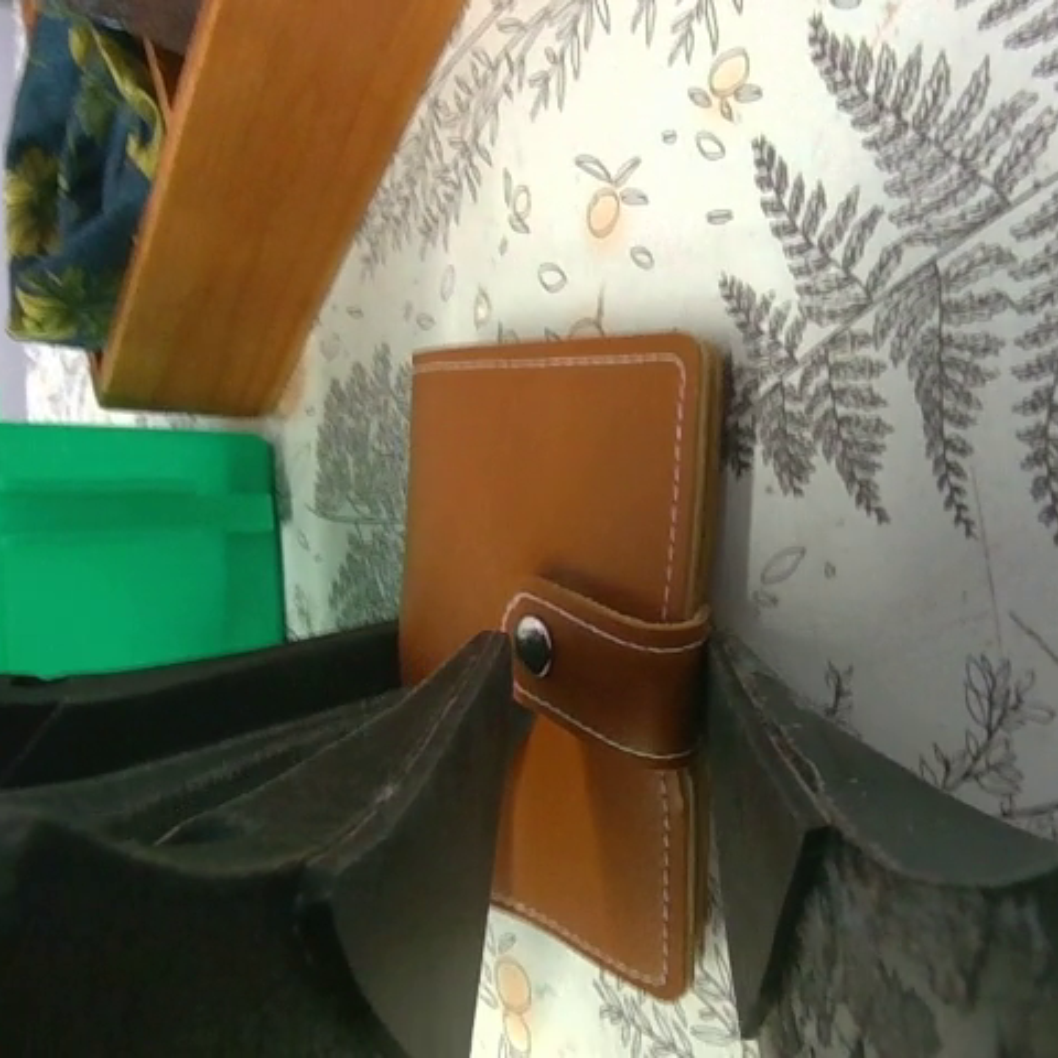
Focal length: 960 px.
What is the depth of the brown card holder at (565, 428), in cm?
16.7
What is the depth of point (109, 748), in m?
0.17
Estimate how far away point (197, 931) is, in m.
0.05
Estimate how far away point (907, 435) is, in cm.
12.7
